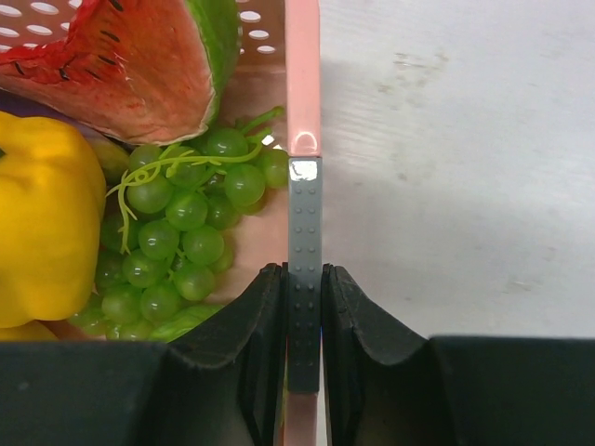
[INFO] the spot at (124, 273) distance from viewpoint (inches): 7.4
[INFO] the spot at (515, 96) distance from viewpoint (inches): 8.0
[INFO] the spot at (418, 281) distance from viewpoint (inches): 8.6
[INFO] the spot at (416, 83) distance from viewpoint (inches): 8.2
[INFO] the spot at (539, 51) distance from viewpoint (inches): 7.8
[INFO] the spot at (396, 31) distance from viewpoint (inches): 8.1
